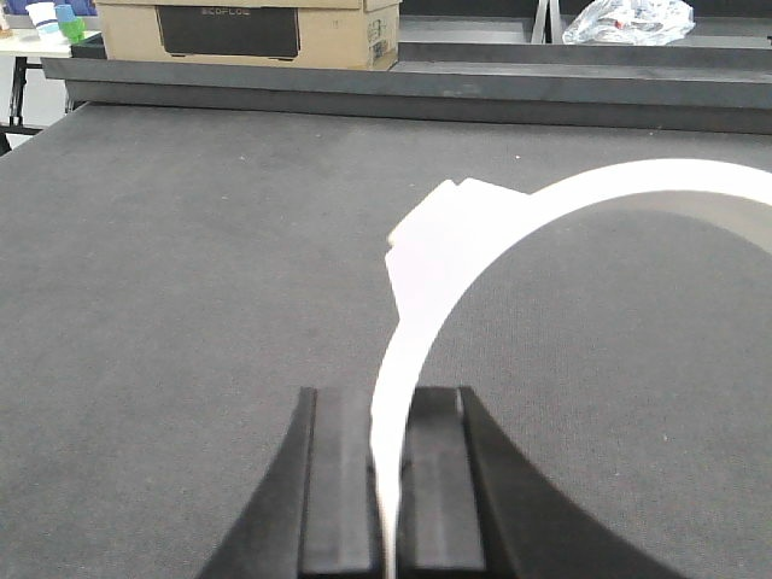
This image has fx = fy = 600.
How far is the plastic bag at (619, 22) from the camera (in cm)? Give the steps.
Physical size: about 28.1 cm
Edges: (573, 22), (694, 22)
Apparent size = 694 - 573 = 121 px
Distance from the camera = focal length * physical size / apparent size = 600 * 28.1 / 121 = 139.3 cm
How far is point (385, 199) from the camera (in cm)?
81.2
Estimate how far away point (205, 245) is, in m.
0.730
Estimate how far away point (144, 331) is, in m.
0.602
